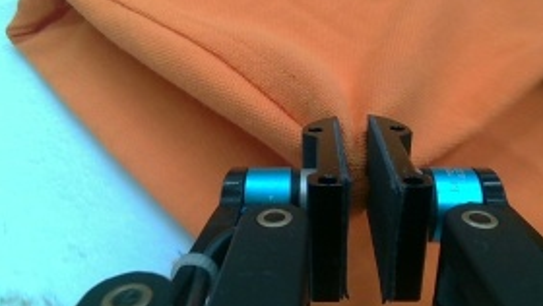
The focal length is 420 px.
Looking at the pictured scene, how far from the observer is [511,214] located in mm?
70

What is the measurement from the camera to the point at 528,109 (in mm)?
143

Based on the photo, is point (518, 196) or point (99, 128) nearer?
point (518, 196)

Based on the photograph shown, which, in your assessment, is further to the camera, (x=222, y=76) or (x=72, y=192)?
(x=72, y=192)

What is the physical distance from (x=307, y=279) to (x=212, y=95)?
0.067 meters

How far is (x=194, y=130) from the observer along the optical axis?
0.139 metres

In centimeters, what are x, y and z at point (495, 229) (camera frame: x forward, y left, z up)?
(6.6, -3.7, -1.3)

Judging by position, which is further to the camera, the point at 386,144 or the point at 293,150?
the point at 293,150

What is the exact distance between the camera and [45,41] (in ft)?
0.577

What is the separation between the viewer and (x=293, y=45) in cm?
12.5

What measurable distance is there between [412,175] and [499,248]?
0.021 metres

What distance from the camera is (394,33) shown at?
13.6 centimetres

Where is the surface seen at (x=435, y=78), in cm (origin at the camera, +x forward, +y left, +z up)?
(13.1, -5.3, 2.4)

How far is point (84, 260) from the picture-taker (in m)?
0.132

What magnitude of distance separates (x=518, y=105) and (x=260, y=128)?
98 mm

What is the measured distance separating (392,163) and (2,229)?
0.123 meters

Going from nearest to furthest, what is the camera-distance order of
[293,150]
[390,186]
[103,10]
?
[390,186], [293,150], [103,10]

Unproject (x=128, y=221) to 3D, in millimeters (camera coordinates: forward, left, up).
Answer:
(137, 44, -22)

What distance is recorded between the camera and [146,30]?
0.126m

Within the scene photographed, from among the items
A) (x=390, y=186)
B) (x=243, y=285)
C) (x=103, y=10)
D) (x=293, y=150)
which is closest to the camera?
(x=243, y=285)

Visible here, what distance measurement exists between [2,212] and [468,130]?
14.9cm

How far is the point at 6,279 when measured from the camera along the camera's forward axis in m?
0.131
